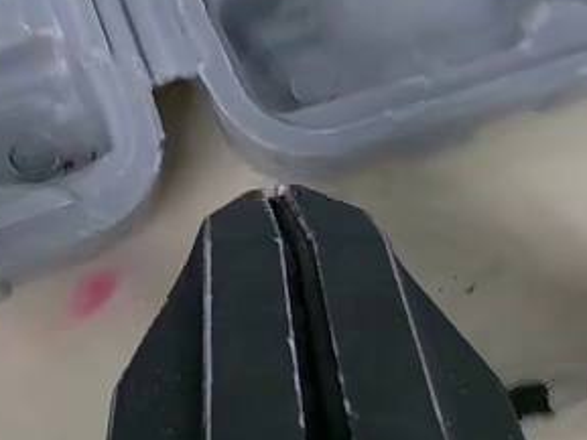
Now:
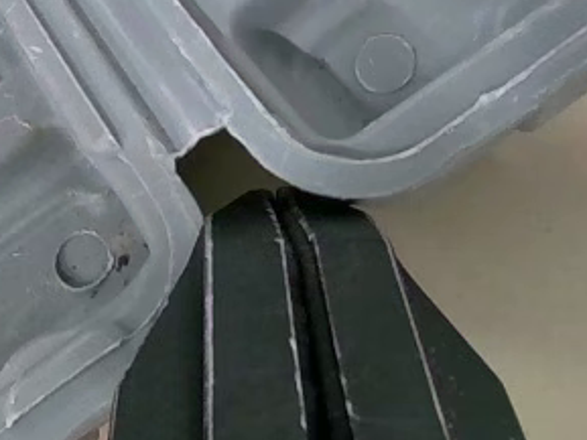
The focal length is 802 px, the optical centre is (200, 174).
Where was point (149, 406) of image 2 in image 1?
on the gripper
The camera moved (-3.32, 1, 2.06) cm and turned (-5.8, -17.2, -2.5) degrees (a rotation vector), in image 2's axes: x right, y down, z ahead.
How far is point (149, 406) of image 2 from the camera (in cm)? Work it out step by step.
Match in image 1: it moves with the camera, so can't triangulate
Depth by eye: about 6.2 cm
